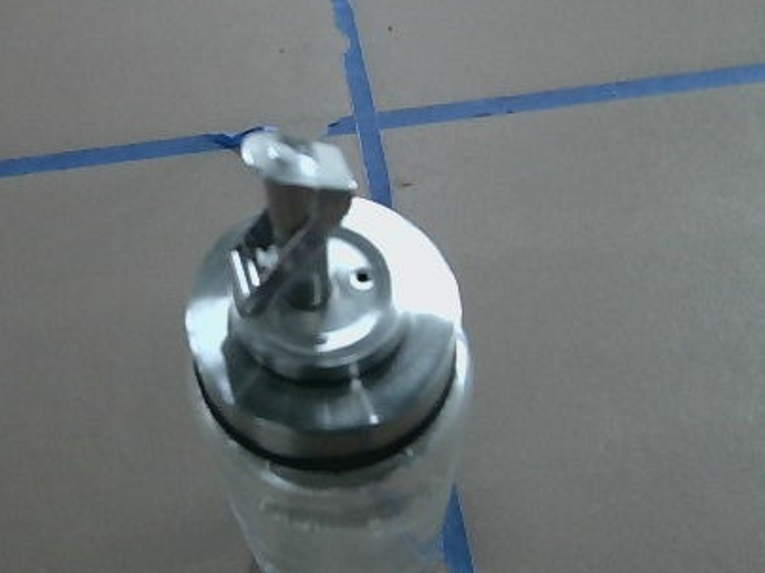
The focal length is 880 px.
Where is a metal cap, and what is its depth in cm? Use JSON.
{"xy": [324, 311], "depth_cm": 15.4}
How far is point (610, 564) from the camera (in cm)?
28.8
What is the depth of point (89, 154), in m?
0.403
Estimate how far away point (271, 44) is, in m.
0.434
